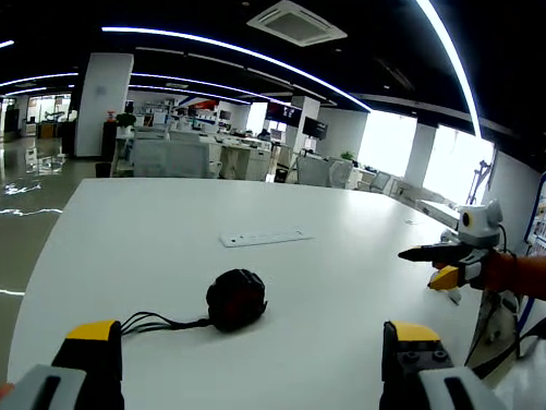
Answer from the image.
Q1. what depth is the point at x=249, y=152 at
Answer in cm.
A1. 353.5 cm

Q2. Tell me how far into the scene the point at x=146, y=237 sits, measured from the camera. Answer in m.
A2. 0.484 m

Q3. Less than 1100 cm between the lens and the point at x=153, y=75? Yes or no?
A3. yes

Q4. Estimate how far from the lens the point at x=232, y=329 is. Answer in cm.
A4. 30.7 cm

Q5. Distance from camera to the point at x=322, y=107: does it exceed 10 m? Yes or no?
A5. no

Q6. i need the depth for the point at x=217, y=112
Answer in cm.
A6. 561.0 cm

